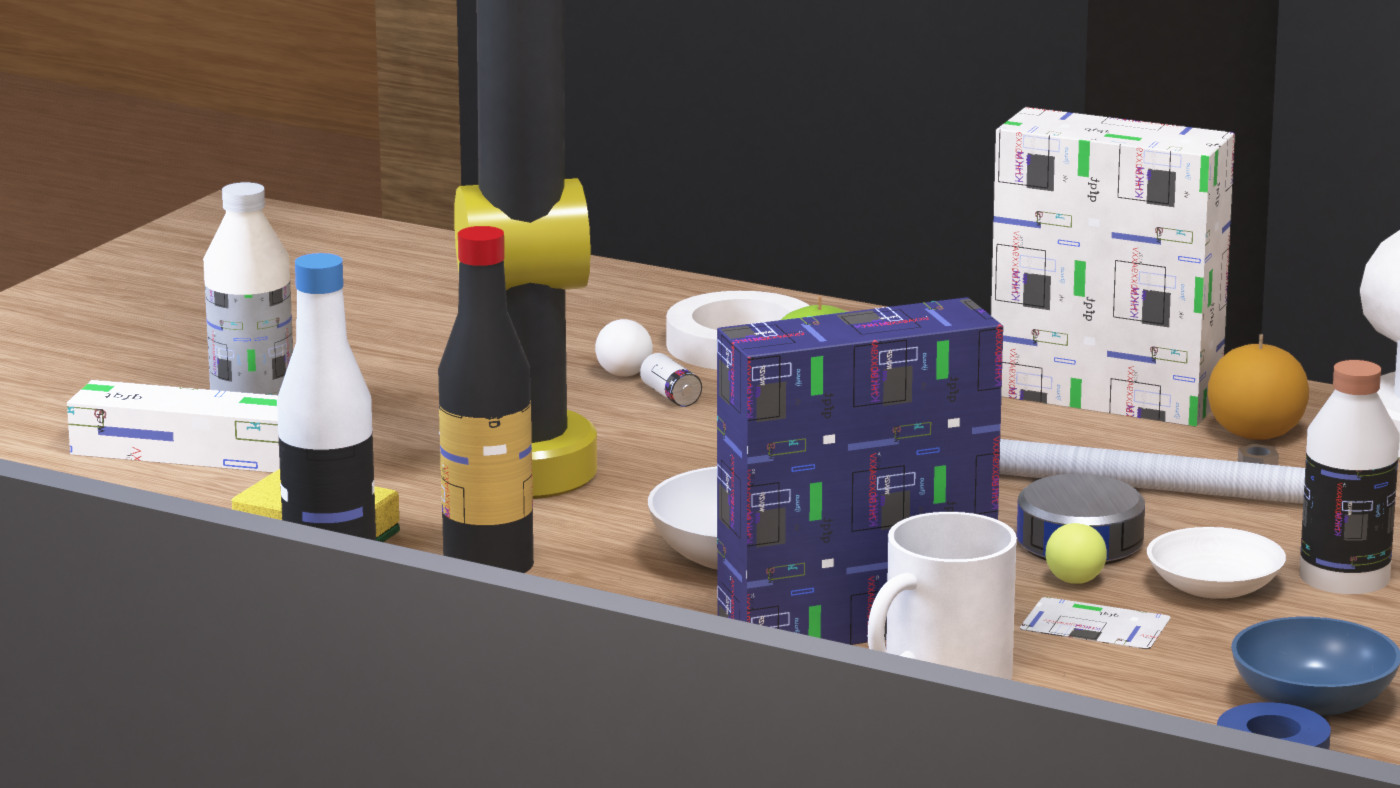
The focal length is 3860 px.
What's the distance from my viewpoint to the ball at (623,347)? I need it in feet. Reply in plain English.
The z-distance from the camera to the ball at (623,347) is 9.4 ft.
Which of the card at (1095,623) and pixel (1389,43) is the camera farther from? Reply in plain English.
Of the card at (1095,623) and pixel (1389,43), the more distant from the viewpoint is pixel (1389,43).
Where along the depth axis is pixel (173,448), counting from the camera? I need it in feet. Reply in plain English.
The distance between the lens and pixel (173,448) is 8.9 ft.
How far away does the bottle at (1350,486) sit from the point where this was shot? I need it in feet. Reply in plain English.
The depth of the bottle at (1350,486) is 8.2 ft.
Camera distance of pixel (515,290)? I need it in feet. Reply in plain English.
The distance from the camera to pixel (515,290) is 8.6 ft.
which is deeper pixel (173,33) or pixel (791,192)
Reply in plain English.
In terms of distance to the camera, between pixel (173,33) and pixel (791,192) the larger belongs to pixel (173,33).
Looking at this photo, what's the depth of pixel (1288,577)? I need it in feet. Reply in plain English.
Relative to the camera, pixel (1288,577) sits at a depth of 8.3 ft.
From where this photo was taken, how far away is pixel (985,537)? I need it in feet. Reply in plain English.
Judging by eye, pixel (985,537) is 7.9 ft from the camera.
